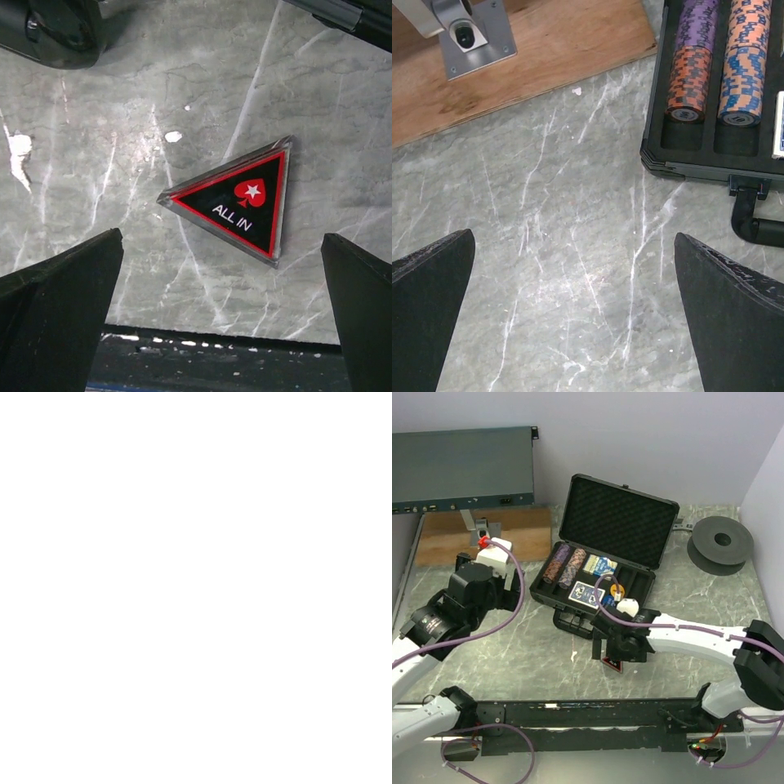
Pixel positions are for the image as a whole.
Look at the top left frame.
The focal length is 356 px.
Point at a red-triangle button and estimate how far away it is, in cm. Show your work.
Pixel: (238, 204)
Endpoints: (168, 189), (284, 202)
Apparent size = √((284 - 168)² + (202 - 189)²) = 117 px
Physical size ≈ 5.6 cm
Distance from the camera = focal length · physical size / apparent size = 356 · 5.6 / 117 = 17.0 cm
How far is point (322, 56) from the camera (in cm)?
13.6
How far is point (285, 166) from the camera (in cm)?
15.4
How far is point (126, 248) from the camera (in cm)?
20.0
